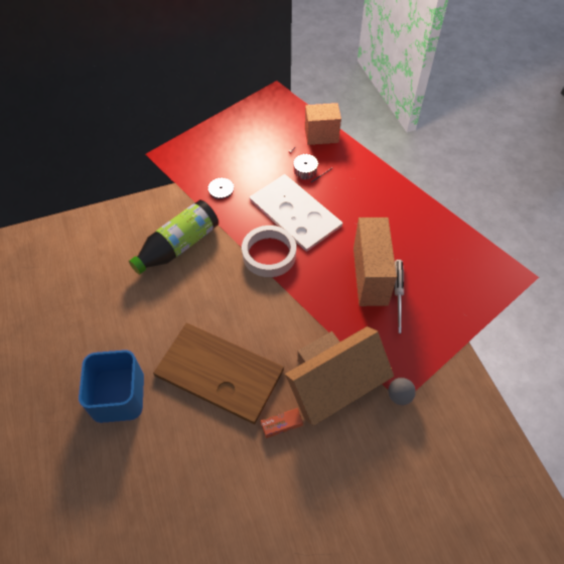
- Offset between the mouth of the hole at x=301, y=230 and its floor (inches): 0.3
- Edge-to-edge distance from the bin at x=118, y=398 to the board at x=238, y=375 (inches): 0.6
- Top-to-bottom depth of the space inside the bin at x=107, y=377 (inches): 2.3
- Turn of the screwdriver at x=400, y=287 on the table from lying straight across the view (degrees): 84
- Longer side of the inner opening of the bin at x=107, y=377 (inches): 3.1
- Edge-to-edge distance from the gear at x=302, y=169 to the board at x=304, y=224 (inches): 0.7
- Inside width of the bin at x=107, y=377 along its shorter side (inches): 2.7
